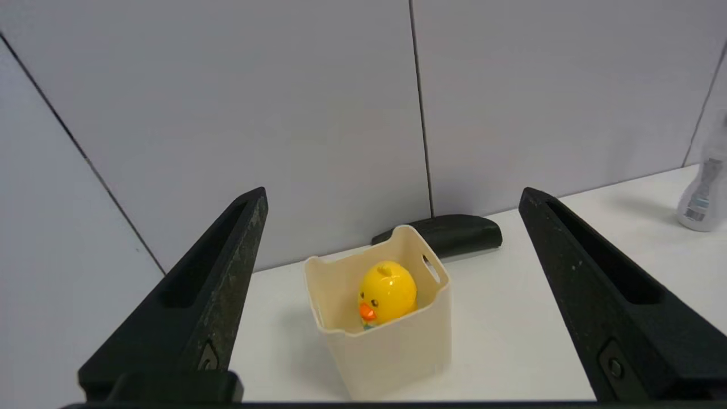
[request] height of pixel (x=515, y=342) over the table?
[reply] 0.0 cm
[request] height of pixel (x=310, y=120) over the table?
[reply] 21.1 cm
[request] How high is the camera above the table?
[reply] 35.9 cm
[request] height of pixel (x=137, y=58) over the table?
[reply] 32.5 cm
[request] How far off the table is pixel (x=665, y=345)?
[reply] 29.1 cm
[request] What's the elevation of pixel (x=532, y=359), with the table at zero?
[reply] 0.0 cm
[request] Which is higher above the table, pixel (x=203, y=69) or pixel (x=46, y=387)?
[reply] pixel (x=203, y=69)
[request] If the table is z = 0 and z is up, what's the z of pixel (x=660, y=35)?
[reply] 21.1 cm
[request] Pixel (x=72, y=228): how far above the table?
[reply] 19.2 cm
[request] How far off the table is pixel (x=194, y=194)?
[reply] 15.3 cm
